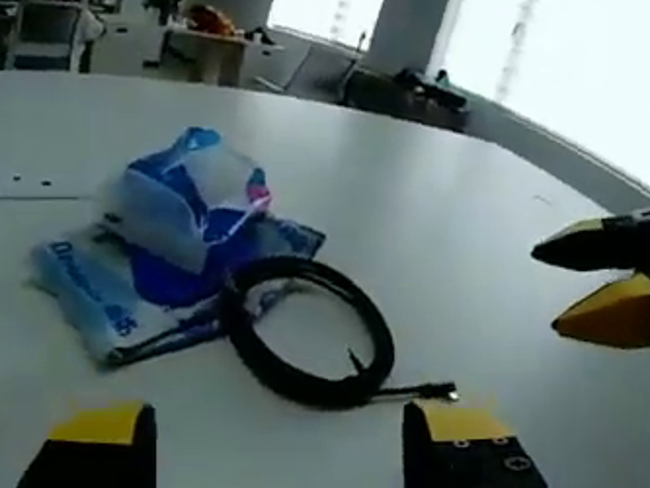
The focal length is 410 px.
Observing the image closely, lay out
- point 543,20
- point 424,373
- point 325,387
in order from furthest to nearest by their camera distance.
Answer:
point 543,20
point 424,373
point 325,387

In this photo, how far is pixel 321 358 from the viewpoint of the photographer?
10.74 inches

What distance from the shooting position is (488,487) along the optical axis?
6.8cm

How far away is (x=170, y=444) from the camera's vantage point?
181 mm

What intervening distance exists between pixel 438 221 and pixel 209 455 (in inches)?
18.52

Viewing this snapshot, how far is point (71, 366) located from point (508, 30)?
2731 millimetres

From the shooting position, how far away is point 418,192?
2.192ft

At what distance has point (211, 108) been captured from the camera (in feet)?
2.494

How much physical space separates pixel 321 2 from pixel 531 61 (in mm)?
2361

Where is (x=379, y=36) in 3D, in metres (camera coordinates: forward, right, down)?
(2.982, 0.462, -1.644)

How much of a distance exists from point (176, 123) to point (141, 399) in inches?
20.76

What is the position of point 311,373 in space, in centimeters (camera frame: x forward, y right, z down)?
(24.6, -0.8, 8.0)

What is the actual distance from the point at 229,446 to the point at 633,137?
2.245m

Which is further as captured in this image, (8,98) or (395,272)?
(8,98)

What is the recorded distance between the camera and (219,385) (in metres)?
0.225

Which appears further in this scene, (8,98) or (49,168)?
(8,98)

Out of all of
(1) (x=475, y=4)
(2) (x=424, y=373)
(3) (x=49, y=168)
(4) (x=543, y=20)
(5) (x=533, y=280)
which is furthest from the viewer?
(1) (x=475, y=4)

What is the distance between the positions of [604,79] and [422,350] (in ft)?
7.228

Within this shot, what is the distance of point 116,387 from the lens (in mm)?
195

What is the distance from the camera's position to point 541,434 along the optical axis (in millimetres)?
259

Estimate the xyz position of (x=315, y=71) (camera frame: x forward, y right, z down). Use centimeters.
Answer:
(259.7, -5.4, -115.2)

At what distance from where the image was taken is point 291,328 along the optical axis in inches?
11.33
